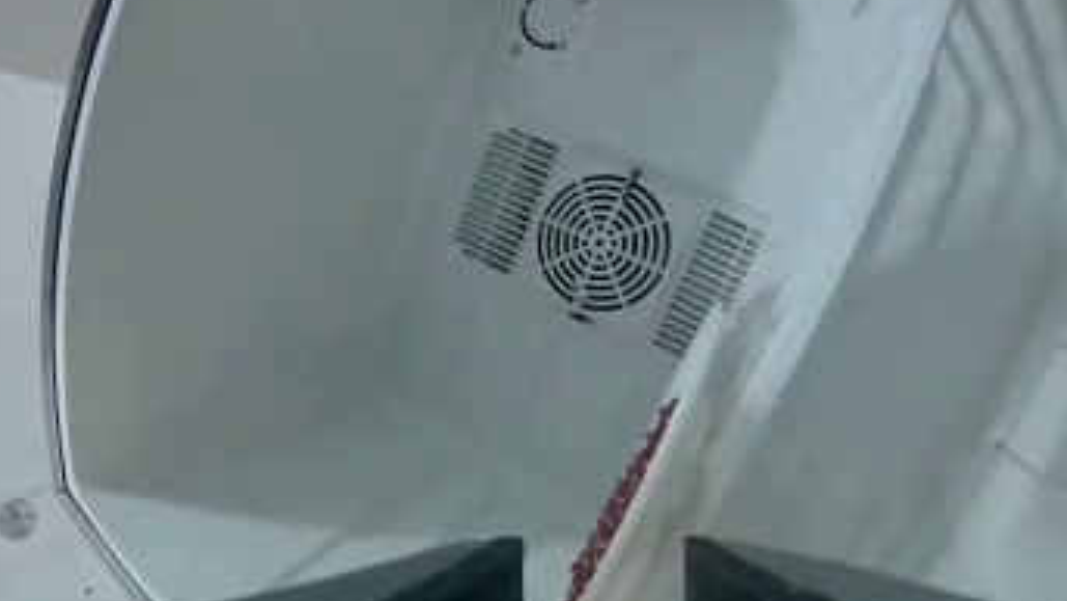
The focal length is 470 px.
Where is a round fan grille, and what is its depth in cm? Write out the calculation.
Pixel: (601, 238)
Opposite edges: (536, 247), (670, 238)
Apparent span = sqrt((670 - 536)^2 + (247 - 238)^2) = 134 px
Real span ≈ 8.0 cm
Distance = focal length * real span / apparent span = 470 * 8.0 / 134 = 28.1 cm
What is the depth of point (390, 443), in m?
0.279
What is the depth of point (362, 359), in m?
0.306
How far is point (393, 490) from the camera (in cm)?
24.6
